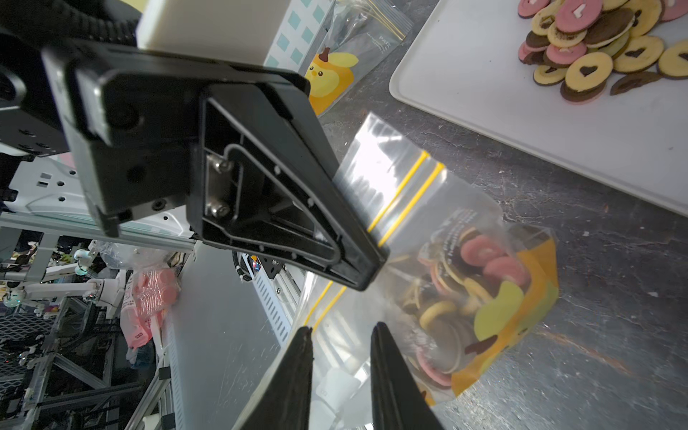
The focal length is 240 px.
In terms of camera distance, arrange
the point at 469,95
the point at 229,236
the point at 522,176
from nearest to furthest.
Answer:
the point at 229,236 < the point at 522,176 < the point at 469,95

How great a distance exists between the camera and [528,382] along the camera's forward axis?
8.28 inches

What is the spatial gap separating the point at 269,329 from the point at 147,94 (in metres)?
0.435

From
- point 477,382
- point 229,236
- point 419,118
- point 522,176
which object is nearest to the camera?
point 229,236

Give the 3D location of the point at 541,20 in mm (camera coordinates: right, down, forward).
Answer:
(215, -183, 252)

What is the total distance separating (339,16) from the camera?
0.512 metres

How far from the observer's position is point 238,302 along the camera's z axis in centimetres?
52.3

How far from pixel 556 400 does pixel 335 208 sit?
256 millimetres

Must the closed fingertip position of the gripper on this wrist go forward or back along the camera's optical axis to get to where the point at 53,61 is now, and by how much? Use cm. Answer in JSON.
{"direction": "back", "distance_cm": 2.1}

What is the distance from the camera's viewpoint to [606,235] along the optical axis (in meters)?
0.203

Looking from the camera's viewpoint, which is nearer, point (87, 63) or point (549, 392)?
point (87, 63)

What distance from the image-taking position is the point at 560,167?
234 millimetres

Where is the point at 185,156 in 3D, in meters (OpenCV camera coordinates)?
(-0.067, -0.021, 0.105)

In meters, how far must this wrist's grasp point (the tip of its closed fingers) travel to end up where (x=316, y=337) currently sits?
0.033

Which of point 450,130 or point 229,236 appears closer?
point 229,236

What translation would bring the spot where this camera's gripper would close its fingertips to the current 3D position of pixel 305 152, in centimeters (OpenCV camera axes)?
(-1.4, -7.1, 0.2)

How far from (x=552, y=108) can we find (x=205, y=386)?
738 mm

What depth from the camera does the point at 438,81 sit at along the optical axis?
1.129 ft

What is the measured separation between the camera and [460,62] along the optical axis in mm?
330

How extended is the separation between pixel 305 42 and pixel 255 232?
729 millimetres

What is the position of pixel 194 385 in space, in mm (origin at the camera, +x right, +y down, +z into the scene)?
(-330, 380, 552)

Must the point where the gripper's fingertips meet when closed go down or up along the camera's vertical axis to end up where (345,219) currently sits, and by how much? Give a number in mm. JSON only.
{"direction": "up", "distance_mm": 46}

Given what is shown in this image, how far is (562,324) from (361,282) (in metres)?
0.225

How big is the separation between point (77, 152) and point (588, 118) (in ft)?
1.200

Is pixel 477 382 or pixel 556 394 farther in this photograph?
pixel 477 382

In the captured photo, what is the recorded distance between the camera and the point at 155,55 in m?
0.088

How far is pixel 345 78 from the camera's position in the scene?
16.99 inches
